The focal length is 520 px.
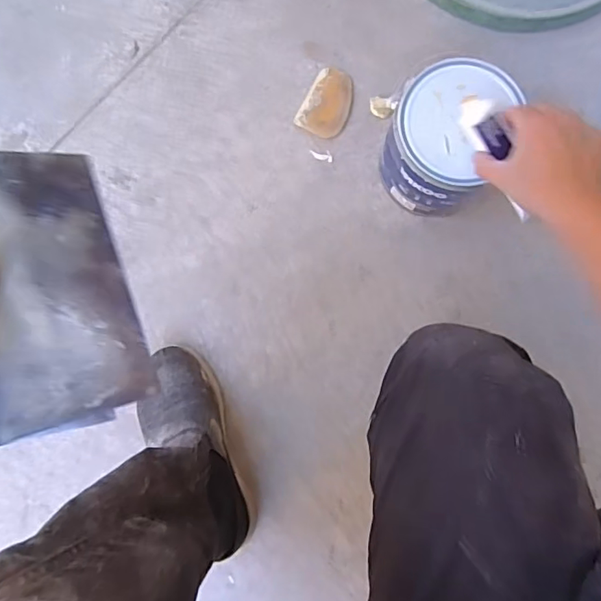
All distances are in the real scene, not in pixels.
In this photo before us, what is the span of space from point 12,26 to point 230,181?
15.23 inches

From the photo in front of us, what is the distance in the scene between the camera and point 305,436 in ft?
2.313

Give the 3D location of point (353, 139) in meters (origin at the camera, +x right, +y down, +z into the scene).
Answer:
(0.074, -0.226, 0.714)

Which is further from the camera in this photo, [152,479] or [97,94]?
[97,94]

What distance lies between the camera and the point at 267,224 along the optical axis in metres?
0.718

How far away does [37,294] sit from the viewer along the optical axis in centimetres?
24.2

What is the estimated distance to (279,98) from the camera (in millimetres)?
727

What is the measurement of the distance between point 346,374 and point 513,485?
31.6 cm

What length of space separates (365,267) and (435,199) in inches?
5.48

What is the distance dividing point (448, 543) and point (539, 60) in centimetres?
63.2

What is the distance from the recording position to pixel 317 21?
28.70 inches

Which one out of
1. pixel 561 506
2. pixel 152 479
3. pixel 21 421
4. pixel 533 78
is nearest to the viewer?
pixel 21 421

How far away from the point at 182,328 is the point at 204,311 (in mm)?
37

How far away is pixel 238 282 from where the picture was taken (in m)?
0.717

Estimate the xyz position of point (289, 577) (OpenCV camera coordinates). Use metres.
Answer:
(-0.014, 0.357, 0.695)

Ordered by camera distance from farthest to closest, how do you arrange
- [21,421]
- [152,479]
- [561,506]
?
1. [152,479]
2. [561,506]
3. [21,421]

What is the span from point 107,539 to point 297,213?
0.463 m

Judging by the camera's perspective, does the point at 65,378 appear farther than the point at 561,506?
No

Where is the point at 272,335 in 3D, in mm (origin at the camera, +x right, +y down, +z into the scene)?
(-37, 47, 710)

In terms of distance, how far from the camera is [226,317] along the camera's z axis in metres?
0.715

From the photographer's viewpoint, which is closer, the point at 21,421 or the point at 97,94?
the point at 21,421

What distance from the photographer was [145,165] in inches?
28.52

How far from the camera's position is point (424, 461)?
17.68 inches
